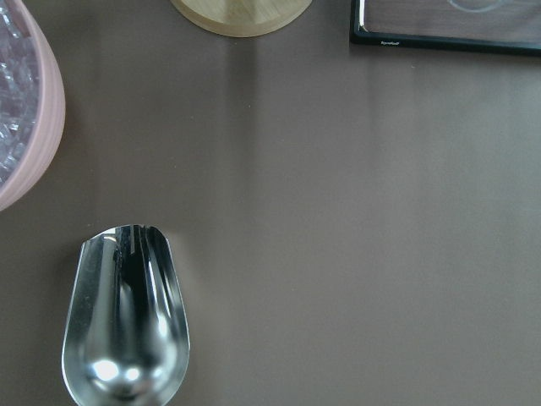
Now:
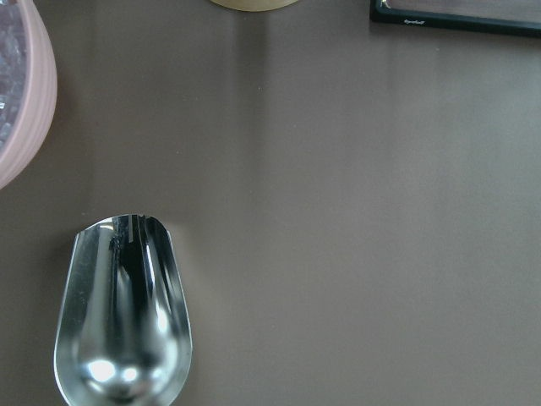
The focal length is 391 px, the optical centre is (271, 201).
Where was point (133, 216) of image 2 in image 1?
[135, 227]
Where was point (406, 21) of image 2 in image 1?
[382, 43]
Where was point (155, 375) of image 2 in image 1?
[155, 375]
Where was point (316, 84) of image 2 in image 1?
[302, 101]
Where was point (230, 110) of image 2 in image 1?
[223, 127]
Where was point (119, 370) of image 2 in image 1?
[122, 370]
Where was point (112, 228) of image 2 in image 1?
[114, 240]
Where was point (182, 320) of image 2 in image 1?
[180, 323]
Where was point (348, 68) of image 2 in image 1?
[331, 87]
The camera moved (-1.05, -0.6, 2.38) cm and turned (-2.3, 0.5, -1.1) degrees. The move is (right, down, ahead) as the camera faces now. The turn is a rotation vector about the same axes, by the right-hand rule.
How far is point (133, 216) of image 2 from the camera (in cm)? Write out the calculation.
In image 1: (135, 227)
Lens distortion: small
With the camera's turn undone = (135, 227) rotated by (2.3, -0.5, 1.1) degrees = (131, 209)
Disparity in y = 209 - 216 = -7 px, too small to triangulate
Depth ≈ 30.3 cm
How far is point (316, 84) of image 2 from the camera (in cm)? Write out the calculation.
In image 1: (302, 101)
Lens distortion: small
With the camera's turn undone = (302, 101) rotated by (2.3, -0.5, 1.1) degrees = (301, 85)
Disparity in x = 301 - 316 = -15 px
Pixels from centre = 301 - 271 = 30 px
Depth = (focal length * move right - pixels from centre * move ahead) / disparity = (391 * (-1.05) - 30 * 2.38) / (-15) = (-410.55 - 71.4) / (-15) = -481.95 / (-15) = 32.1 cm
